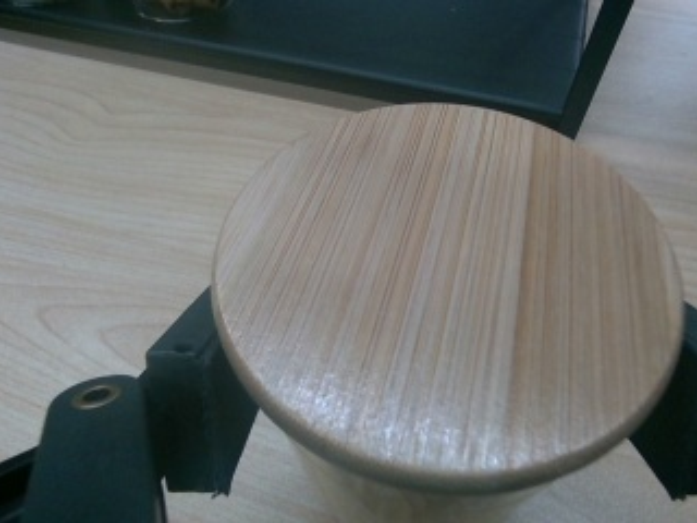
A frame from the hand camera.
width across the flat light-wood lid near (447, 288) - 6.9 cm
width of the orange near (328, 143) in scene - not found
